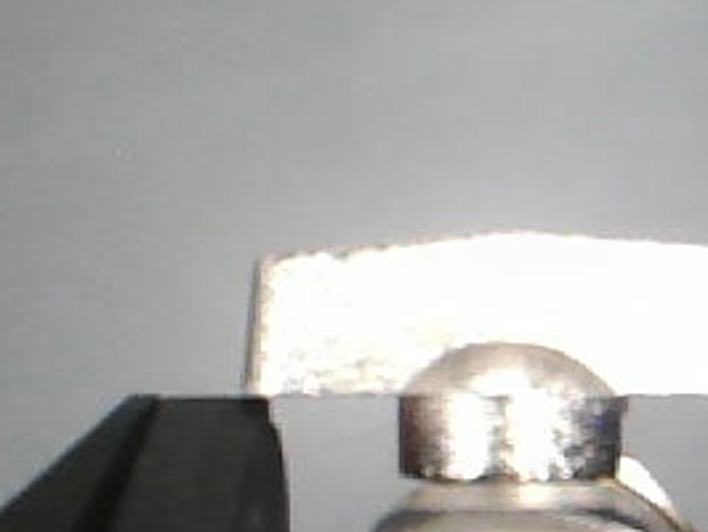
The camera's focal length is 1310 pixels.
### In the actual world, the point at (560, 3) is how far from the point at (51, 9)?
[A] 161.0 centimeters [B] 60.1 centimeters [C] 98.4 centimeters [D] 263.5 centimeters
B

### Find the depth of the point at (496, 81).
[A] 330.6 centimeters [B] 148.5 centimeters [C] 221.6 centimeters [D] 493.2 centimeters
B

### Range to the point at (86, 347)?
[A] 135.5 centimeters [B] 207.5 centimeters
A

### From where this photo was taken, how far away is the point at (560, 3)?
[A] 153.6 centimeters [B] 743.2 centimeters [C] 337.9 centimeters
A

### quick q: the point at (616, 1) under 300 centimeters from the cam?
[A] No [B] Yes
B

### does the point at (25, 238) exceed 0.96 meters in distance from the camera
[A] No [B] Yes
B

